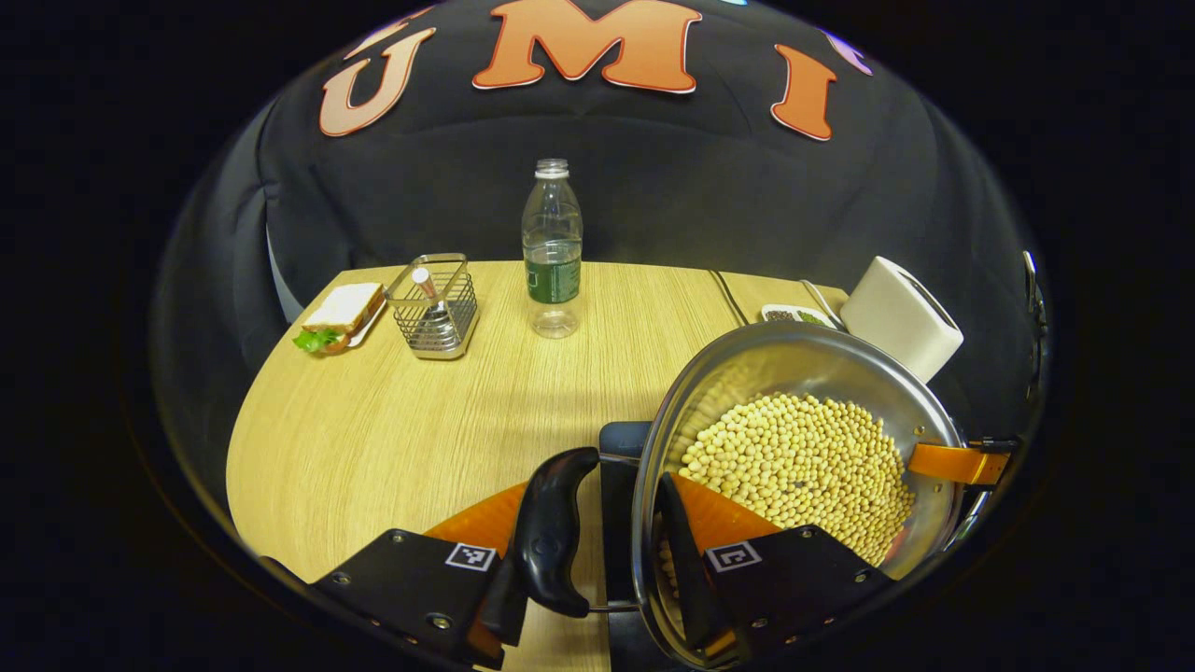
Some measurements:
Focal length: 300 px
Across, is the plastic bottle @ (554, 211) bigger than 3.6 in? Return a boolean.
False
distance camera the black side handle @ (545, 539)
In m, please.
~0.077 m.
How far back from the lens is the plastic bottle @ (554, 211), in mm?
~228 mm.
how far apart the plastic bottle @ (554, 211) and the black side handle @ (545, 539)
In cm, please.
~25.0 cm.
